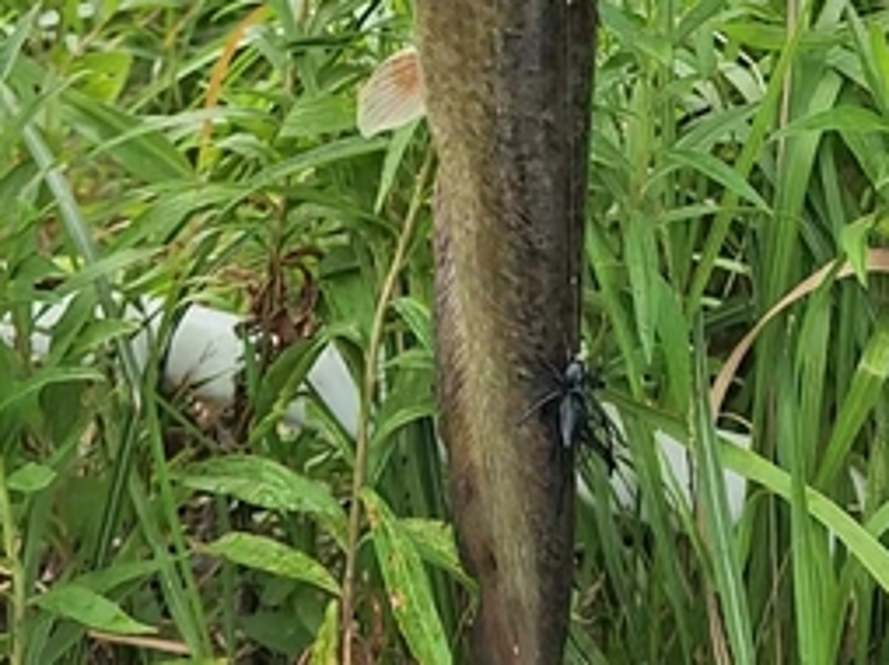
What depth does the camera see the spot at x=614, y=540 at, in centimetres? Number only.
119.0
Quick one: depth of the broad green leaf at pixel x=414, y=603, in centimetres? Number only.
106.0
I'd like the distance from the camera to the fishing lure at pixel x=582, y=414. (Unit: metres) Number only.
0.941
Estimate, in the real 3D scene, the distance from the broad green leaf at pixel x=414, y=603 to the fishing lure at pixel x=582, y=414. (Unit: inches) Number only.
6.5
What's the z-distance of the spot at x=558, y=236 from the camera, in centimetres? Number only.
92.7
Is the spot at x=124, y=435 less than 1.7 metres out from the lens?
Yes.
